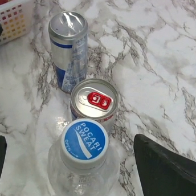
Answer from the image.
> Sideways move to line up with the bottle near (82, 185), please. Measure in cm.
right 0.9 centimetres
